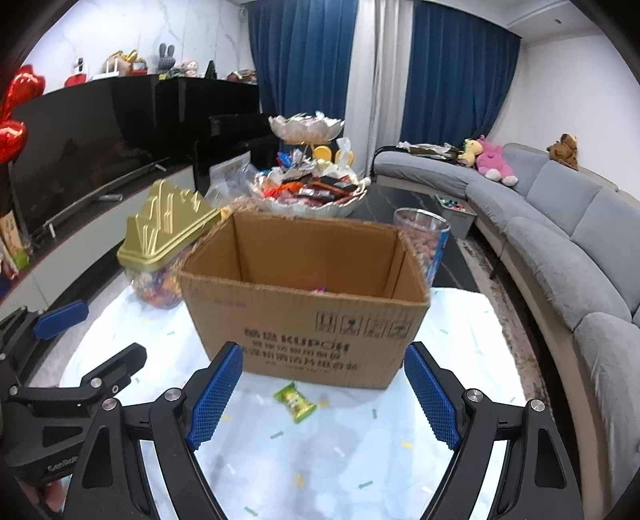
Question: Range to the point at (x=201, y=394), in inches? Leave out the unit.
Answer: 2.9

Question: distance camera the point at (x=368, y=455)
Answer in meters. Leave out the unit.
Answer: 0.209

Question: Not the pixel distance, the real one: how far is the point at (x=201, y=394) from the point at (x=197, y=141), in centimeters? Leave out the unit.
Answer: 184.3

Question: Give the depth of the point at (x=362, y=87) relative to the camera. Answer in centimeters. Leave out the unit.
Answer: 189.9

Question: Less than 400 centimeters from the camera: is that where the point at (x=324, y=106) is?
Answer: Yes

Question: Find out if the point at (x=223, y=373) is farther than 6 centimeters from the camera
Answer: Yes

